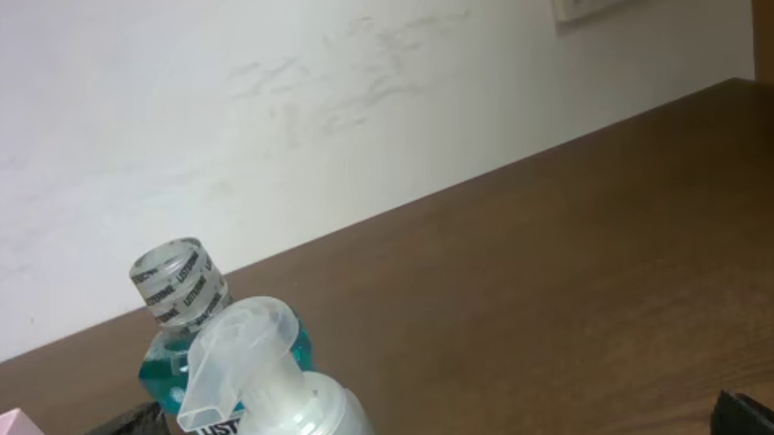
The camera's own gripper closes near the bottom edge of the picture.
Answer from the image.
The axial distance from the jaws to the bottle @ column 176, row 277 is 4.6 in.
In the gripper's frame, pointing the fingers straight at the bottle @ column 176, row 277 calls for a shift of 4.0 in left and 1.3 in down.
